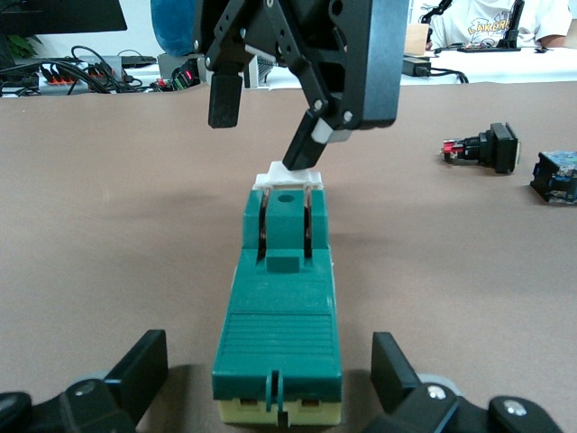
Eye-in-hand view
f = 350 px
| range the point at (88, 156) to the switch @ (281, 316) | 343 mm |
| the point at (88, 156) depth value | 376 mm |
| farther from camera (the switch @ (281, 316) vs the white lever @ (288, 174)) | the white lever |
| range delta the point at (352, 141) minus the point at (161, 276) | 199 mm |
| the point at (14, 264) camera distance | 214 mm |
| sensor-to-point at (256, 77) distance | 723 mm |
| foreground pick, the point at (193, 92) vs the point at (84, 149) | the point at (84, 149) |
